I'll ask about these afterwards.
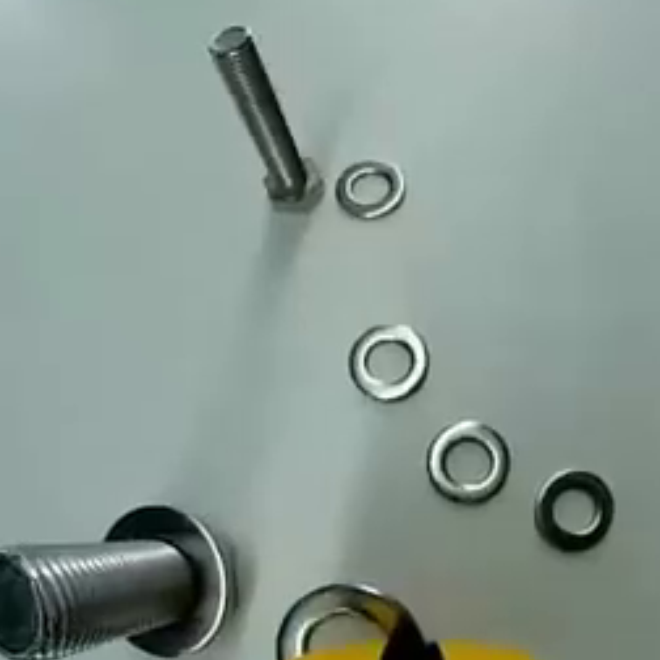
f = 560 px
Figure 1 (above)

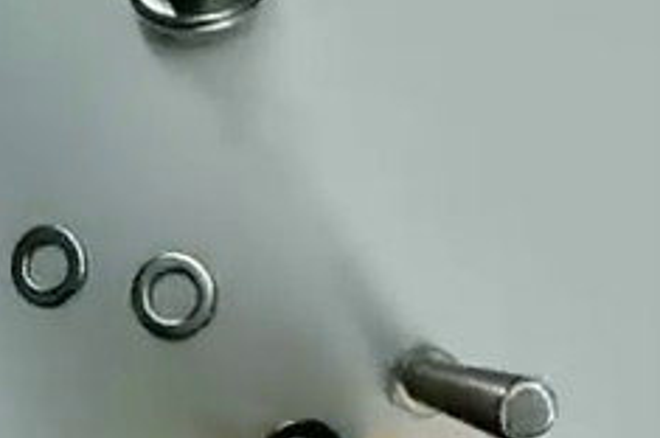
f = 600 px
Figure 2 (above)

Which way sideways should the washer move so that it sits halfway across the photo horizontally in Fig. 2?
right
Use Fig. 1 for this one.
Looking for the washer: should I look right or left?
right
